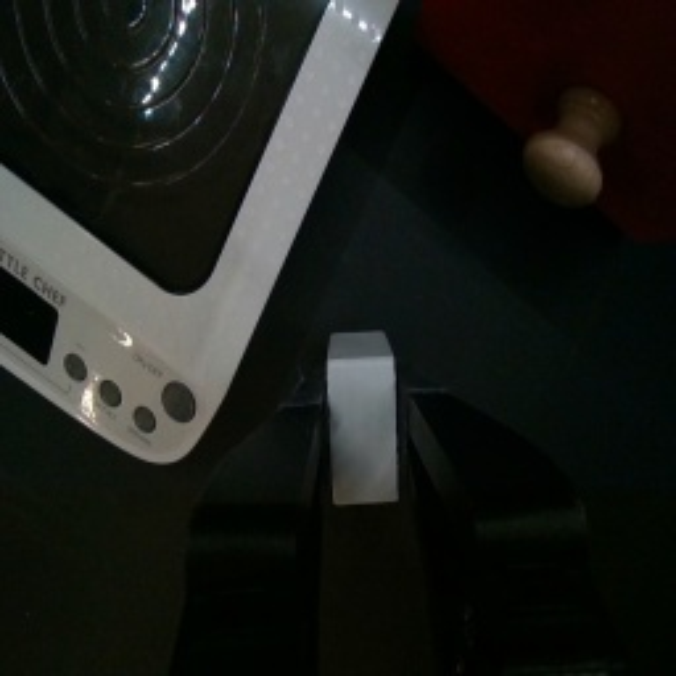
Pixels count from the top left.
Prompt: closer one? the spot at 146,59 / the spot at 96,619
Response: spot at 146,59

Prompt: How far back from the lens is the spot at 323,318 (centimetres)?
Response: 18.5

Prompt: Please give distance of the spot at 43,291 from the spot at 252,254. Answer in centimetres.
Response: 8.3

Prompt: I'd like the distance from the camera to the spot at 183,392. Answer in centimetres.
Response: 16.1

